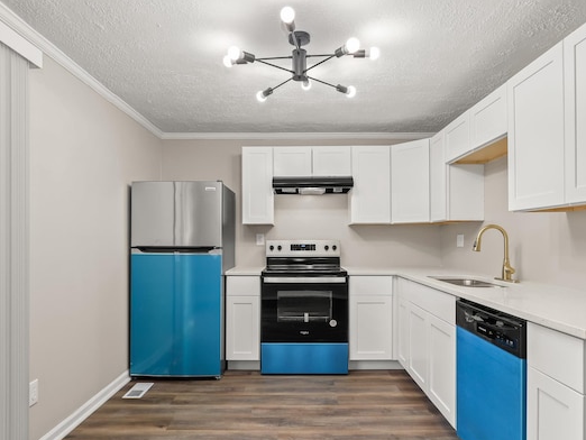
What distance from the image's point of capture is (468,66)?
8.06 ft

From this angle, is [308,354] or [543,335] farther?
[308,354]

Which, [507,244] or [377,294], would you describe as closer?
[507,244]

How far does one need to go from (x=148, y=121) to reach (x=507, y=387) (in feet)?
11.5

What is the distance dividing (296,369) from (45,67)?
2811 mm

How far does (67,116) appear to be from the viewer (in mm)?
2324

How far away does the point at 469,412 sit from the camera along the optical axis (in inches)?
74.4

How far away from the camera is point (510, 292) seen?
2.04m

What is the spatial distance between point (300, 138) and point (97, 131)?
200cm

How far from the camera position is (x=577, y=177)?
65.3 inches

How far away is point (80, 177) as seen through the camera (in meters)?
2.42

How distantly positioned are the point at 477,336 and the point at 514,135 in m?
1.16

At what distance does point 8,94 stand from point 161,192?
4.78ft

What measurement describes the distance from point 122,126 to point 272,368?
7.97 ft

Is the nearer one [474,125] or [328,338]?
[474,125]

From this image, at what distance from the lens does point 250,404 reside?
260 cm

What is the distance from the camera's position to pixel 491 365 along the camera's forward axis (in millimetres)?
1683

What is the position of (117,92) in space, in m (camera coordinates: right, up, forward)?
(-1.35, 0.97, 2.84)

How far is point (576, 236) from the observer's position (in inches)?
84.6

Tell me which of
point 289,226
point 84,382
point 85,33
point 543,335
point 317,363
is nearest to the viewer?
point 543,335

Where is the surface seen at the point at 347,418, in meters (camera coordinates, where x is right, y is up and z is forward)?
(0.36, -1.32, 2.39)

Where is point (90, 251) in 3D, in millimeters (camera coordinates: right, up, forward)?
(-1404, -225, 2511)

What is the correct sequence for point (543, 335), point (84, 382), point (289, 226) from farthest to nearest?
1. point (289, 226)
2. point (84, 382)
3. point (543, 335)
